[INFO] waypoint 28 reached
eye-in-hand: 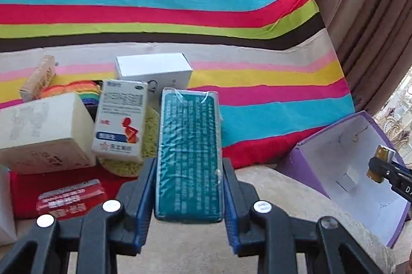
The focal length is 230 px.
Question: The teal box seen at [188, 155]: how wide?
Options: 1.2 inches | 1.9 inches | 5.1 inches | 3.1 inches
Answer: 1.2 inches

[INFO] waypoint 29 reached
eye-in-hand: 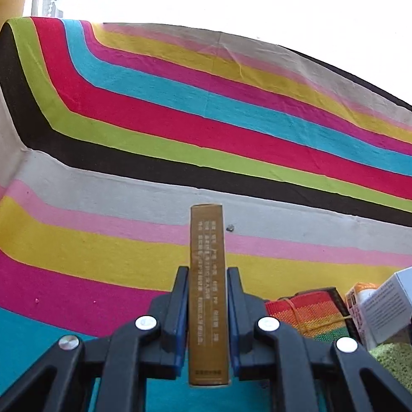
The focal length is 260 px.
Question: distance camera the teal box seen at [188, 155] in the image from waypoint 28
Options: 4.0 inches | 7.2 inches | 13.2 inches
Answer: 4.0 inches

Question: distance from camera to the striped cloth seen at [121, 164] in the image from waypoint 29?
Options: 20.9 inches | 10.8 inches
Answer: 10.8 inches

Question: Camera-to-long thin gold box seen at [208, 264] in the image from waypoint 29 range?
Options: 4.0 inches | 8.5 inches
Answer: 4.0 inches

